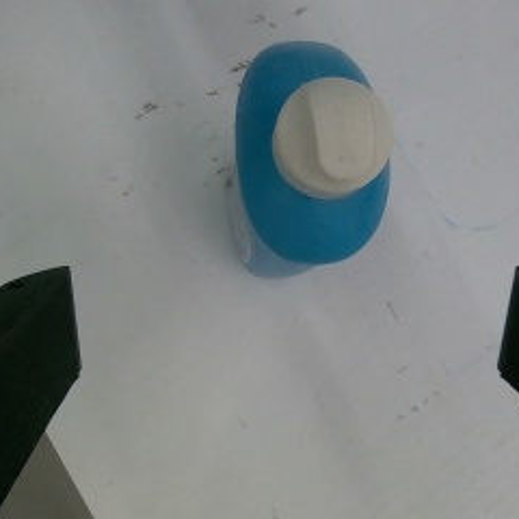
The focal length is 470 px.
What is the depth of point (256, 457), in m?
0.308
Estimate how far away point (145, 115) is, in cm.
31.7
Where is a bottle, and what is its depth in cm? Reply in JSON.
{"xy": [314, 163], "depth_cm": 12.4}
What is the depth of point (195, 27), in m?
0.321
